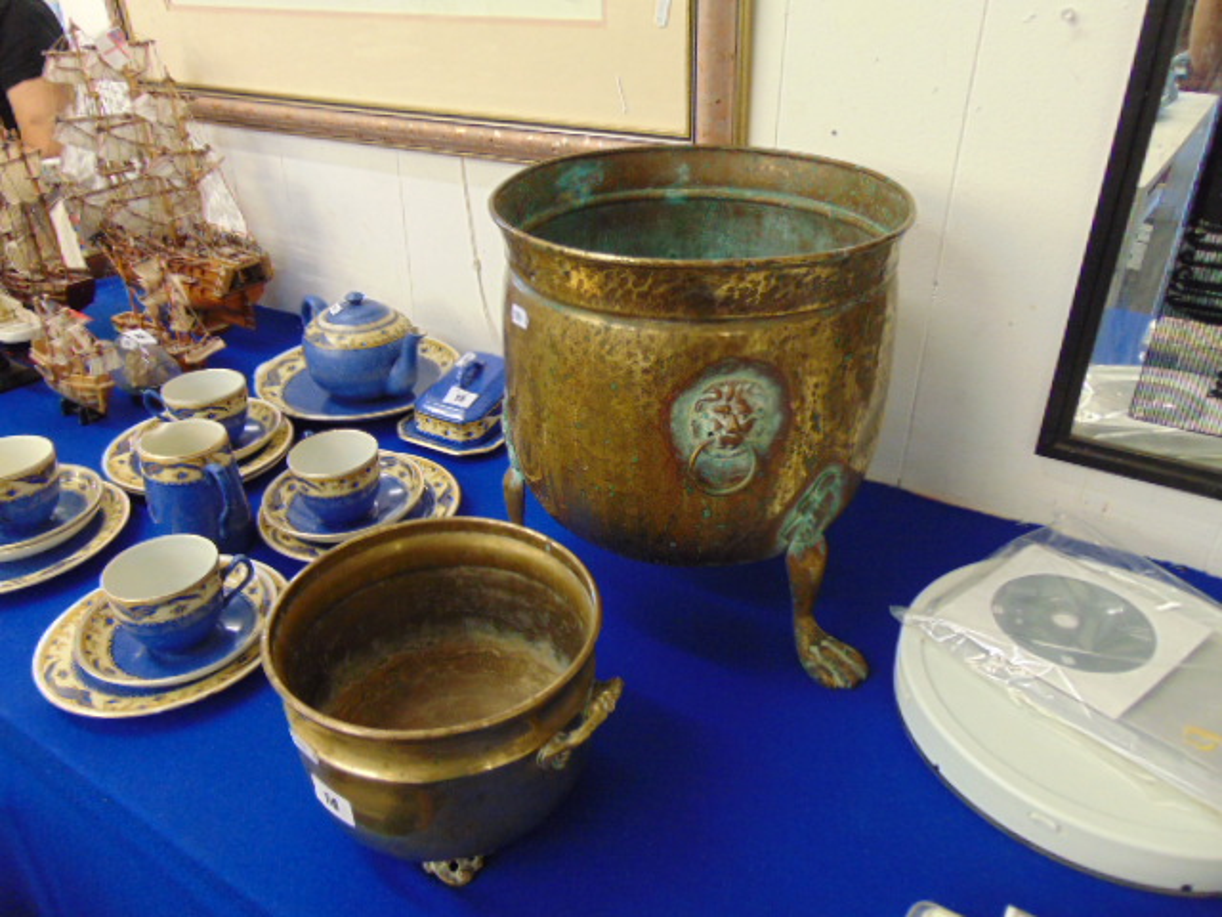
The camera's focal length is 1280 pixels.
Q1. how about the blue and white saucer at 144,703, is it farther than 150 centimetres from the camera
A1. nope

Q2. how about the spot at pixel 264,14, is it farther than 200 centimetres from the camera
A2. nope

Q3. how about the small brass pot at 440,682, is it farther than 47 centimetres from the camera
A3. yep

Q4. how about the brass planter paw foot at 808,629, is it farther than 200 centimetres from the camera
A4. nope

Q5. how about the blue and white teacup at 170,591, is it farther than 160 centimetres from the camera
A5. nope

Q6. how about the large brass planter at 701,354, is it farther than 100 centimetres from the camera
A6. nope

